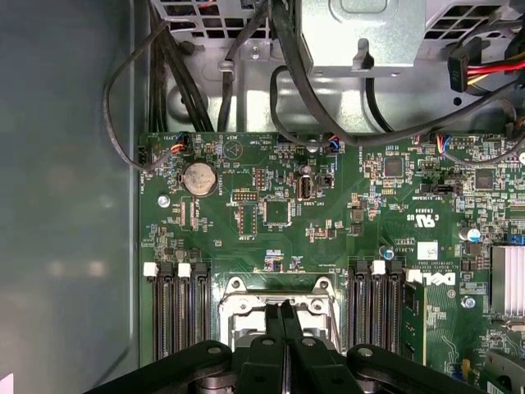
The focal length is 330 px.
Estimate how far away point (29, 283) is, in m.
0.115
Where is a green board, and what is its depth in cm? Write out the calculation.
Position in the image: (254, 230)
Opposite edges: (140, 210), (489, 268)
Size in the image = √((489 - 140)² + (268 - 210)²) = 354 px
Actual size ≈ 22.7 cm
Depth = focal length · actual size / size in the image = 330 · 22.7 / 354 = 21.2 cm
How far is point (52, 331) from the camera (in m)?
0.127
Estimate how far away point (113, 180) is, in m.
0.180
